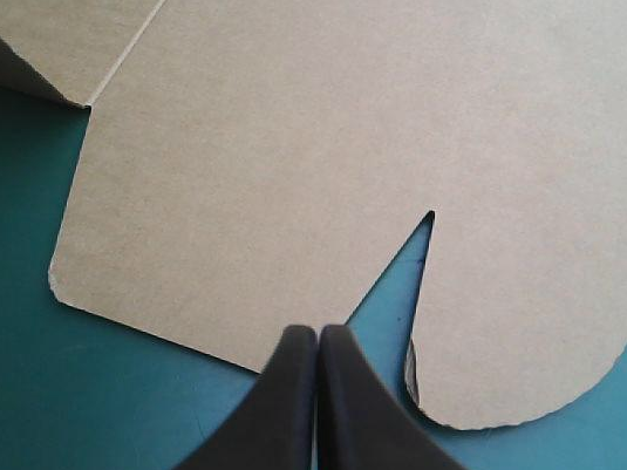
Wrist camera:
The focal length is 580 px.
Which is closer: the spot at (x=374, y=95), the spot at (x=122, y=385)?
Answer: the spot at (x=122, y=385)
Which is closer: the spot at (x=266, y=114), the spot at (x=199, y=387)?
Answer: the spot at (x=199, y=387)
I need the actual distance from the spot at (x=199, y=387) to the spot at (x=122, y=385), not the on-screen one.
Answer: 3.1 centimetres
